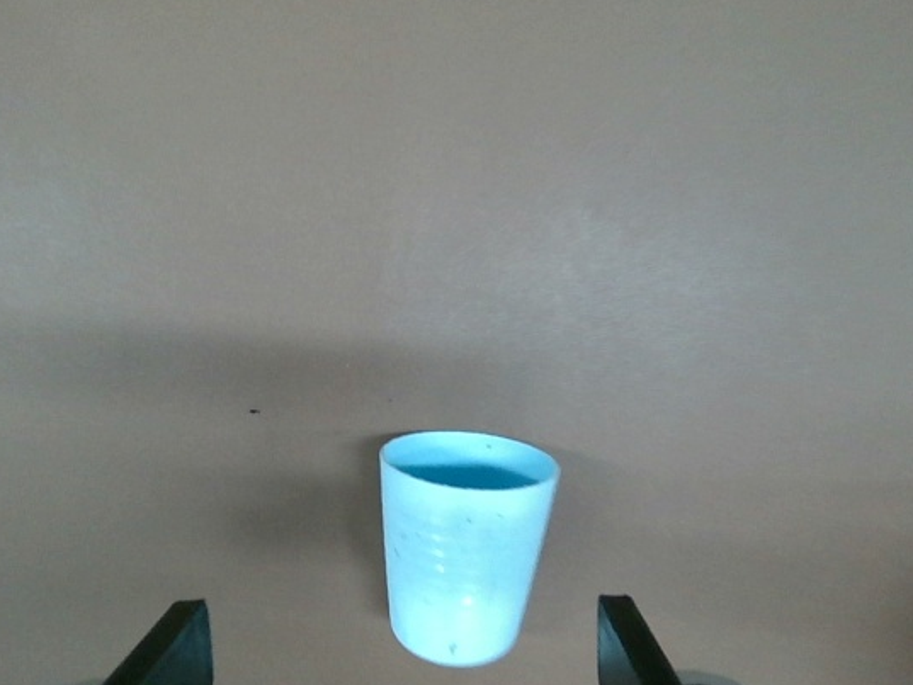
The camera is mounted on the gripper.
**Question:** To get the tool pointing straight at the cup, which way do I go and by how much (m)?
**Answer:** 0.019 m to the right; 0.006 m up

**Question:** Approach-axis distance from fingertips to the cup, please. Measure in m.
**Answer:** 0.075 m

